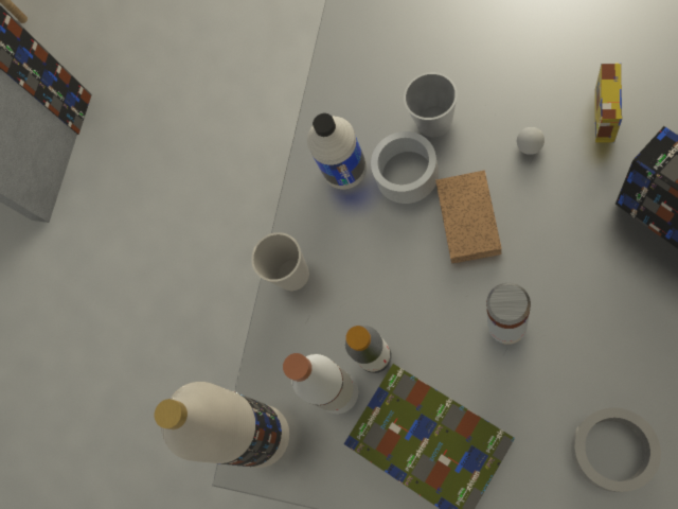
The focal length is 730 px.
more distant of the bottle @ (368,348) / the cup @ (280,261): cup
true distance the cup @ (280,261) to point (460,493) (cm): 42
front-most of the box @ (608,102), point (132,303): box @ (608,102)
